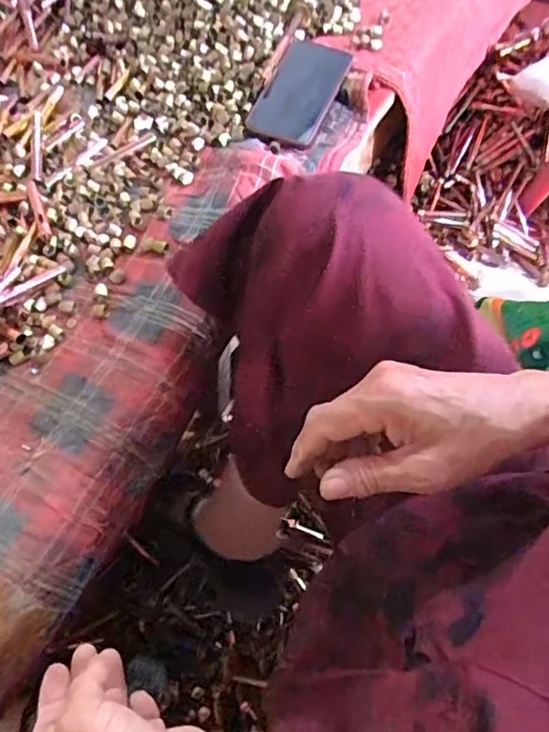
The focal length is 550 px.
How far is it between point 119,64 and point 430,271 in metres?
0.513

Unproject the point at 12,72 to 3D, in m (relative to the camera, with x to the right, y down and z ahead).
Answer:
(-0.336, -0.377, 0.701)

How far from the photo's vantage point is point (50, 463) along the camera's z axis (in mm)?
433

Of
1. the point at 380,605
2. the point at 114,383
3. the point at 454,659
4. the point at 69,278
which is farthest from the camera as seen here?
the point at 69,278

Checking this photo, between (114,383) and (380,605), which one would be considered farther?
(114,383)

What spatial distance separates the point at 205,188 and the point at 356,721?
1.543ft

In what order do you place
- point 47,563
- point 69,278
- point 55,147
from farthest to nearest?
point 55,147
point 69,278
point 47,563

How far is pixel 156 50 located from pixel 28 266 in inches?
13.00

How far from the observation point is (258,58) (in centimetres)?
61.5

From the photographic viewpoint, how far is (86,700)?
0.961ft

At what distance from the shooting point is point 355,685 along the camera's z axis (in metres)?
0.337

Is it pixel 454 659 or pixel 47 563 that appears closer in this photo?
pixel 454 659

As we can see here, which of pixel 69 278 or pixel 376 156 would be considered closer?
pixel 69 278

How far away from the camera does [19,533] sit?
16.06 inches

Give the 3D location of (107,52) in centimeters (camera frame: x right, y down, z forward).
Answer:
(-20.7, -38.9, 67.9)

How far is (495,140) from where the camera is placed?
957mm

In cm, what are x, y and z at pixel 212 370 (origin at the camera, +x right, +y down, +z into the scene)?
(-5.7, 0.4, 50.2)

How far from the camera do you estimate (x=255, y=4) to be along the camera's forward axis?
643mm

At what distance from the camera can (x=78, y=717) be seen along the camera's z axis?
0.922ft

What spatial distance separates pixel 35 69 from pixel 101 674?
2.286ft

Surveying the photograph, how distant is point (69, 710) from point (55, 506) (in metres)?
0.163

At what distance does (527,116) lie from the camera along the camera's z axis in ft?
3.082

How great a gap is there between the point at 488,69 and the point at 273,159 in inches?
26.01
